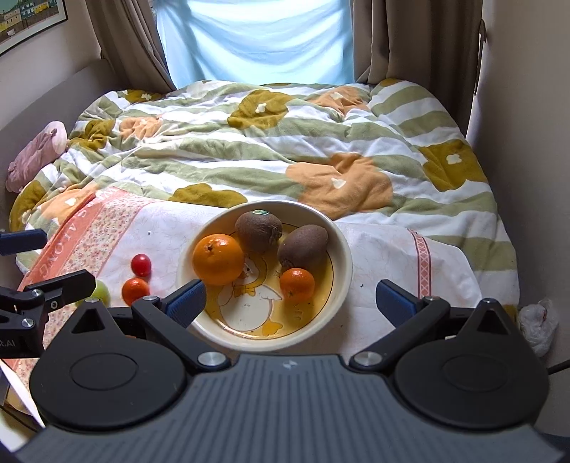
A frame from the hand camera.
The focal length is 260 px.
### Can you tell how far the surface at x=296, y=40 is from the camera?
1199 mm.

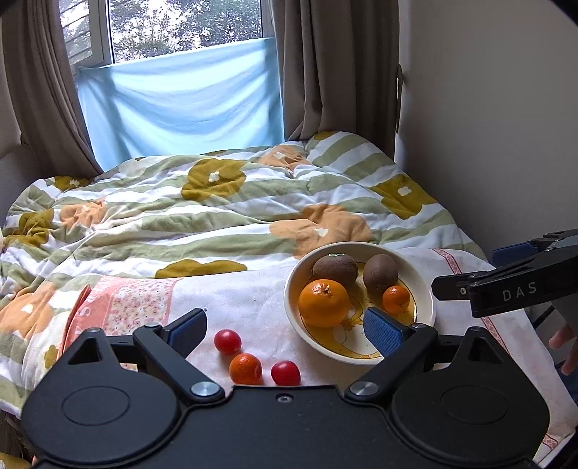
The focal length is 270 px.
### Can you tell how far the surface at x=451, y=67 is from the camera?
743 mm.

